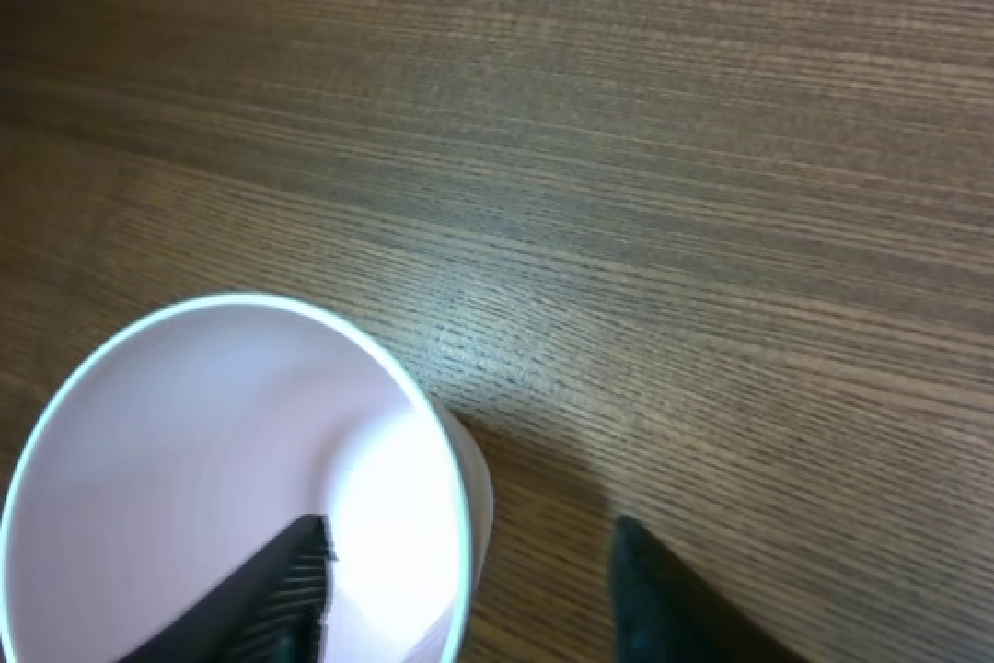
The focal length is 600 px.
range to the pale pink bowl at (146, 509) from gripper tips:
6.7cm
